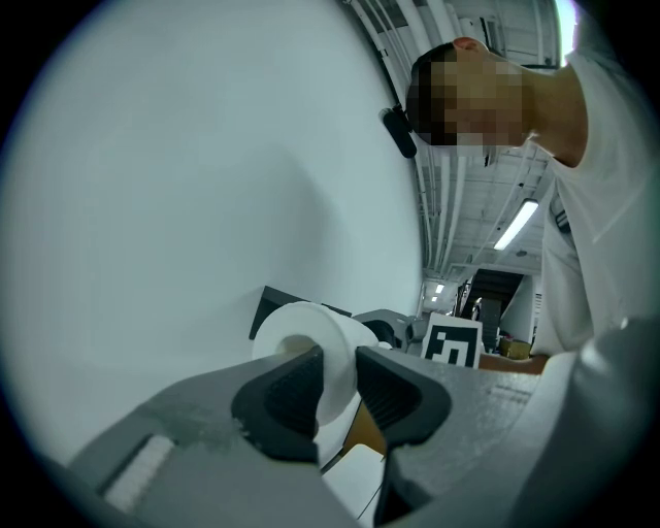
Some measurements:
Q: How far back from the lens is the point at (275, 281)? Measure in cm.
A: 26.5
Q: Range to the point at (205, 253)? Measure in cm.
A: 16.8
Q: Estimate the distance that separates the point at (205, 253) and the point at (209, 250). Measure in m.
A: 0.007
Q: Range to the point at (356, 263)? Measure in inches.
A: 20.7
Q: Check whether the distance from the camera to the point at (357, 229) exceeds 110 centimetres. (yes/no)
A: No
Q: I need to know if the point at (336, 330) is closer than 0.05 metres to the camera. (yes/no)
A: No
